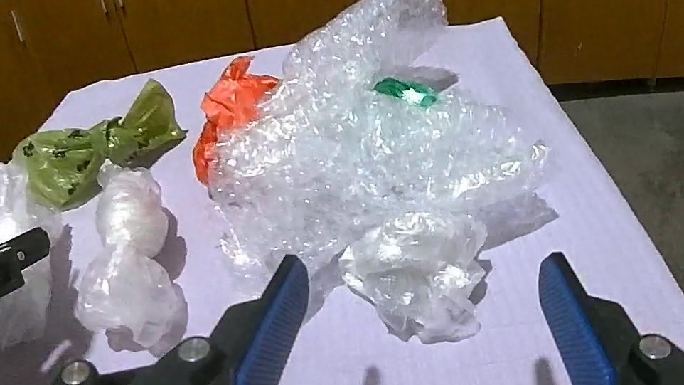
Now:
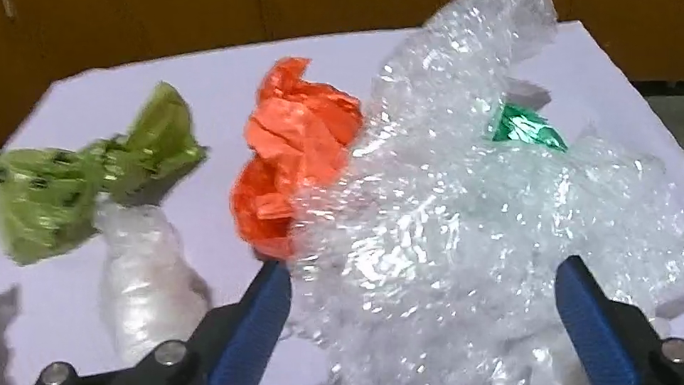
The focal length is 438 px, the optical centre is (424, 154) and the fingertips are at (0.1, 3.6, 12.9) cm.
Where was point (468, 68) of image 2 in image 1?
[345, 48]
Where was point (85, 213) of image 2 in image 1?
[92, 175]
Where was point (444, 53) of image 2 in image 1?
[330, 40]
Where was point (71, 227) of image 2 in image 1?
[81, 186]
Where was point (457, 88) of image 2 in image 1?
[335, 63]
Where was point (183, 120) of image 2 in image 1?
[167, 108]
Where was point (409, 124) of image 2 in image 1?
[298, 88]
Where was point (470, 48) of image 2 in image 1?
[349, 34]
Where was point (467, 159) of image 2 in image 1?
[338, 111]
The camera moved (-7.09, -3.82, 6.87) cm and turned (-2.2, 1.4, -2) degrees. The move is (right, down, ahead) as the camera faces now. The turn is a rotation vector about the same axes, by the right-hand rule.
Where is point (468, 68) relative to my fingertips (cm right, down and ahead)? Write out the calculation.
In image 1: (345, 48)
Lens distortion: small
With the camera's turn undone = (345, 48) rotated by (2.2, -1.4, 2) degrees = (337, 27)
Disparity in x = 337 - 468 = -131 px
Pixels from centre = 337 - 424 = -87 px
Depth = (focal length * move right - pixels from centre * move ahead) / disparity = (438 * (-7.09) - (-87) * 6.87) / (-131) = (-3105.42 - (-597.69)) / (-131) = -2507.73 / (-131) = 19.1 cm
Right of the camera = (x - centre x) * depth / focal length = (468 - 424) * 19.1 / 438 = 1.9 cm
Down from the camera = (y - centre y) * depth / focal length = (68 - 154) * 19.1 / 438 = -3.8 cm
Offset = (right, down, depth) - fingertips = (1.9, -3.8, 19.1) - (0.1, 3.6, 12.9) = (1.8, -7.4, 6.2) cm
If I closed now, would that point be between the fingertips? no
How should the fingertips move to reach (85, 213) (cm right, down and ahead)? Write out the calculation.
In image 1: (92, 175)
Lens distortion: too large to triangulate
Depth by eye ≈ 19.9 cm
Right of the camera ≈ -20.0 cm
Down from the camera ≈ 3.4 cm
Offset = (right, down, depth) - fingertips = (-20.0, 3.4, 19.9) - (0.1, 3.6, 12.9) = (-20.1, -0.2, 7.0) cm
If I closed now, would that point be between the fingertips? no
